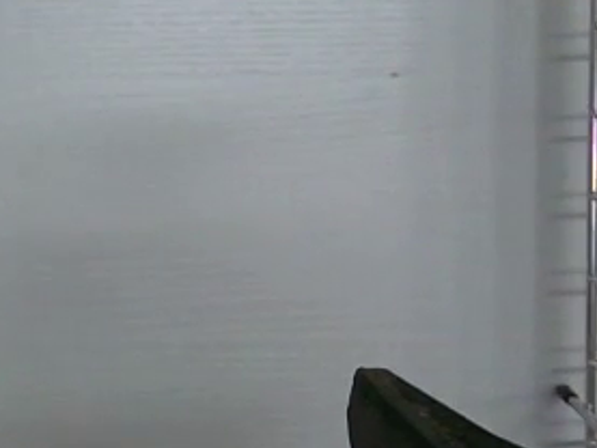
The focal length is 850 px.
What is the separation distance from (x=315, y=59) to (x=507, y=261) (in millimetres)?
108

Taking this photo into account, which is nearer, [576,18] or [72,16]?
[72,16]

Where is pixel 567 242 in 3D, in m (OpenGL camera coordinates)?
(0.102, -0.008, -0.351)

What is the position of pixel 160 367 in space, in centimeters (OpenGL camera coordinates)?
(-5.4, -5.6, -32.4)

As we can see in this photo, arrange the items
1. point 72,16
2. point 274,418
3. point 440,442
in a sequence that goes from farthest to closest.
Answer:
point 274,418
point 72,16
point 440,442

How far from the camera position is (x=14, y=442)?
12.46 inches

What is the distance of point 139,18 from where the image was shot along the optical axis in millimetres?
315

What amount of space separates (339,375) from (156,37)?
5.80 inches

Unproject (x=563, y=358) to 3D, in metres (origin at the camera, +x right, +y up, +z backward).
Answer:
(0.102, -0.054, -0.354)

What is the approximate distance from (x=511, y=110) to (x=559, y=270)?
6.5 cm

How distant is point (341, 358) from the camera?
336mm

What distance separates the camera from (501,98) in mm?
342

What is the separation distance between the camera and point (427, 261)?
13.38 inches

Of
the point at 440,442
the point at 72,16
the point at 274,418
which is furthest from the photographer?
the point at 274,418

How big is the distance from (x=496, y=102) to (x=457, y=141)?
0.020 m

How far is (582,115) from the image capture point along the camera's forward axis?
0.348 m

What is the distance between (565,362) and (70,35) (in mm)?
230

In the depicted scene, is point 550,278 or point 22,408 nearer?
point 22,408

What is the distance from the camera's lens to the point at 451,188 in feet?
1.116

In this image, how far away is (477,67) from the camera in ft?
1.114

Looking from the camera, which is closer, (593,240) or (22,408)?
(22,408)

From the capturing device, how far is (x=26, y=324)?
0.315 m

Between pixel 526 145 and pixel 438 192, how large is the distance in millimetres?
38
